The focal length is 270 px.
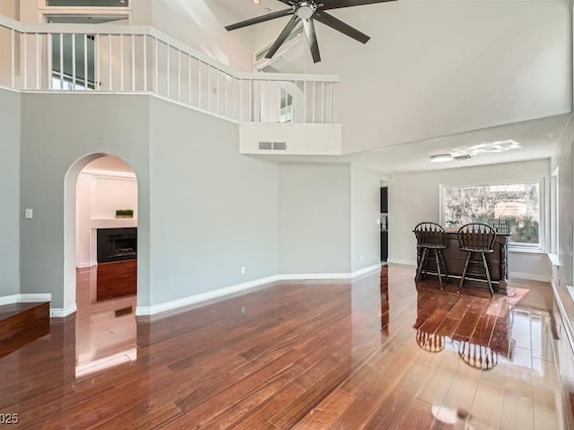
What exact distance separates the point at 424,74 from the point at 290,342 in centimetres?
367

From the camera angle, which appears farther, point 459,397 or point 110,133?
point 110,133

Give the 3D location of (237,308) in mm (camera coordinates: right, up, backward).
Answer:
(-692, -1298, -3725)

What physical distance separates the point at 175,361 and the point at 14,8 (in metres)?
5.99

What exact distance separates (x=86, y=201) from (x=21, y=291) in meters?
3.72

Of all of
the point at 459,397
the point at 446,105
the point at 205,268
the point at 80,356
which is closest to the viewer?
the point at 459,397

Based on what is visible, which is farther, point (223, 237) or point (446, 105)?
point (223, 237)

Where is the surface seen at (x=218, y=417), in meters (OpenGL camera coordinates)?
(-0.45, -1.31, -1.72)

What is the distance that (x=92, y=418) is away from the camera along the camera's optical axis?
1.70 m

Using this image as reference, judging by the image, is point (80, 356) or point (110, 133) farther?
point (110, 133)

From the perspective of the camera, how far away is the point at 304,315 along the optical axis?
345 cm

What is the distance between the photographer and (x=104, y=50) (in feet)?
14.4

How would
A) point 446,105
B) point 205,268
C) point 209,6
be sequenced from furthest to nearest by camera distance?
1. point 209,6
2. point 205,268
3. point 446,105

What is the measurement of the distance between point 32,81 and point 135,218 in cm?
418

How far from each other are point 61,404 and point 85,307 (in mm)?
2325

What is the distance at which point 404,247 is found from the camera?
6736 mm

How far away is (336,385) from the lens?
2.03 m

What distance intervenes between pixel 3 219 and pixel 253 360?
11.5 ft

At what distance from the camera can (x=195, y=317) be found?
11.1ft

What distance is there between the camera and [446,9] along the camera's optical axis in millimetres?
3287

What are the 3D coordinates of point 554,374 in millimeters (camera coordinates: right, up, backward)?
(2166, -1296, -2181)

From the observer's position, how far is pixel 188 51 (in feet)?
13.0

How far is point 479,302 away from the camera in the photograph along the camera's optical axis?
13.0ft
